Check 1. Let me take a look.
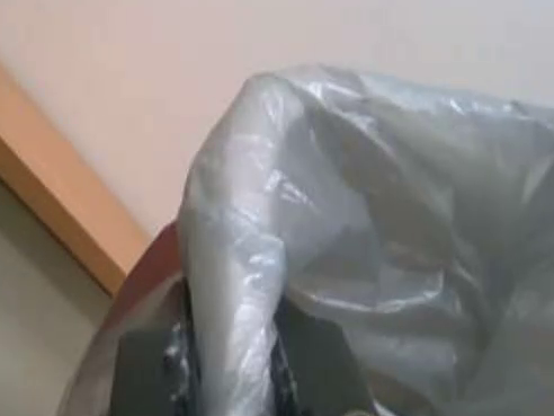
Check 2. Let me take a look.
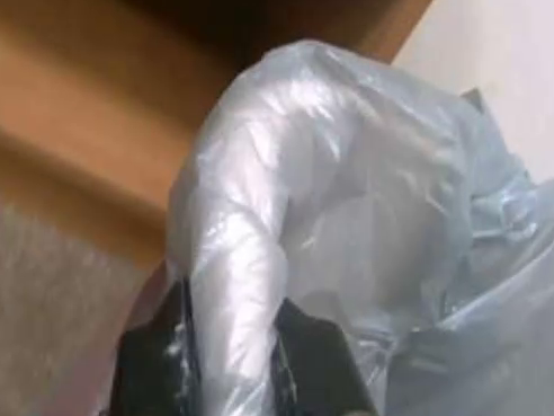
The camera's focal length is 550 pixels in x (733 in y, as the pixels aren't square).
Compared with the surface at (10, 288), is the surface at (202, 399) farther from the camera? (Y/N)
N
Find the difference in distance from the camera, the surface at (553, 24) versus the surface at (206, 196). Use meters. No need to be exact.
0.44 meters
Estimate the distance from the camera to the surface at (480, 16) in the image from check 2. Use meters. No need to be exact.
0.58 meters
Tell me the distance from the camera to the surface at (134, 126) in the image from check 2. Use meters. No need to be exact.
0.47 meters
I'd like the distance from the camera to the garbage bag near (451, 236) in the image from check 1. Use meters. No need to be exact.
0.19 meters
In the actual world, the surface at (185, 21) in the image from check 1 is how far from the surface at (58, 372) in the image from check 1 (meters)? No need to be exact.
0.39 meters
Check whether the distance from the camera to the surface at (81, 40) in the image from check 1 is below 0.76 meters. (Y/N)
Y
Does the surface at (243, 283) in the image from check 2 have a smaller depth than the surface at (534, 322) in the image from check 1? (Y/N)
Y
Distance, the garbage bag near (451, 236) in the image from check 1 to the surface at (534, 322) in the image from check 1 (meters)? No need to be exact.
0.03 meters
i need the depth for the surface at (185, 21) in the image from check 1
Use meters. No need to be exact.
0.63 meters
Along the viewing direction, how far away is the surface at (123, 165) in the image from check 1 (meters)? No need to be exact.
0.63 meters
